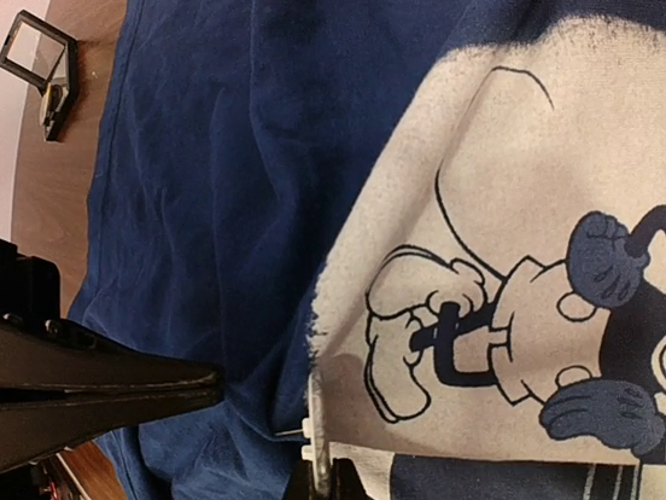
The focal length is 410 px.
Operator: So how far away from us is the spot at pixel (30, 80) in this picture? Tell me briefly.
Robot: Roughly 31.8 cm.
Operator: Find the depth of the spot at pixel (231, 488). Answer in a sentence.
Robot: I'd say 17.7 cm.
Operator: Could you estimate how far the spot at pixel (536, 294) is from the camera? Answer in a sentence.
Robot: The spot at pixel (536, 294) sits about 9.5 cm away.
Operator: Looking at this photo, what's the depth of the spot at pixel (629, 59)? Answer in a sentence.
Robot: The camera is 7.8 cm from the spot at pixel (629, 59).
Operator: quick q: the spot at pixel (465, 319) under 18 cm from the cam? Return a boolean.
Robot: True
